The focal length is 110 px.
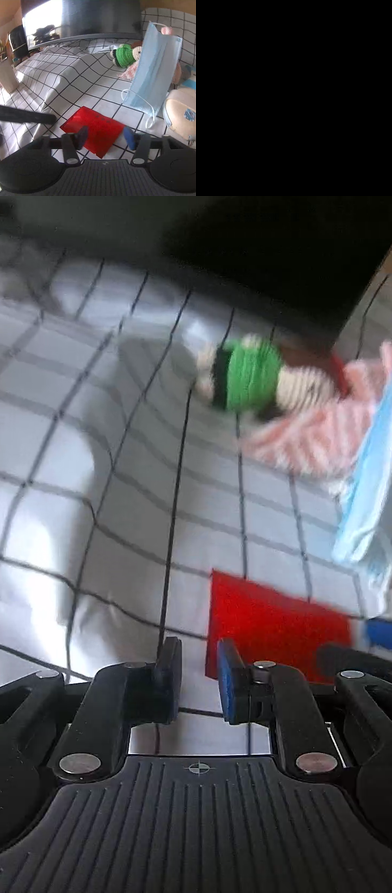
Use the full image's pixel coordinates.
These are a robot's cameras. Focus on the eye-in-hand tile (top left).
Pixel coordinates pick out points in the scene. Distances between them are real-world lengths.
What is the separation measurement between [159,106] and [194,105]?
0.227ft

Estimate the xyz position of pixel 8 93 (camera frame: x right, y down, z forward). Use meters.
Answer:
(-0.381, -0.025, 0.377)

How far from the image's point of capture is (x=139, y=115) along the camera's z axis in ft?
0.67

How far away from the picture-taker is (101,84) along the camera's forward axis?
301mm

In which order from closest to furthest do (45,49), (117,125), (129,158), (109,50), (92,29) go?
(129,158) < (117,125) < (92,29) < (109,50) < (45,49)

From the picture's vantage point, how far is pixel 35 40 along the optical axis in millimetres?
516

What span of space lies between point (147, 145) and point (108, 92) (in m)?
0.21

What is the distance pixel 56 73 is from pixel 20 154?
0.30m

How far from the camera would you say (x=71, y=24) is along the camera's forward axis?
0.34m

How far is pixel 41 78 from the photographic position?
34.5cm

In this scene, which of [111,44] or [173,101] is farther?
[111,44]

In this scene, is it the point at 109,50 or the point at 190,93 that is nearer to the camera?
the point at 190,93

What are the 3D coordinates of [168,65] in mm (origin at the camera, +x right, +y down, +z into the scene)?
(128, -61, 175)

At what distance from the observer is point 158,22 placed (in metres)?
0.28

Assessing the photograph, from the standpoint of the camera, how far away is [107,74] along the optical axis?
0.33 metres

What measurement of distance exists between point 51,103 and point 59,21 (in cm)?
32.9

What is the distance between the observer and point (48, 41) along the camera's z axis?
0.46m
